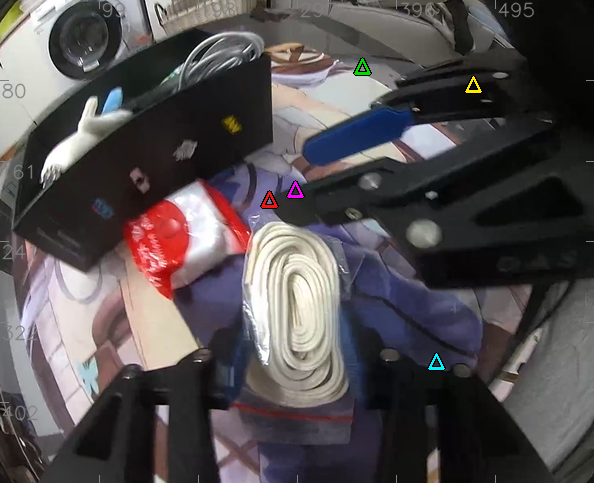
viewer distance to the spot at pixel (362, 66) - 292 millimeters
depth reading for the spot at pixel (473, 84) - 66 millimeters
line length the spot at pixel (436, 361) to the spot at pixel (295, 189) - 127 millimeters
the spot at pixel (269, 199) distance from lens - 160 millimeters
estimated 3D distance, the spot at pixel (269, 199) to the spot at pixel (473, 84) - 135 millimeters
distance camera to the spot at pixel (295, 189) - 94 millimeters
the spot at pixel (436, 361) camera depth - 120 millimeters
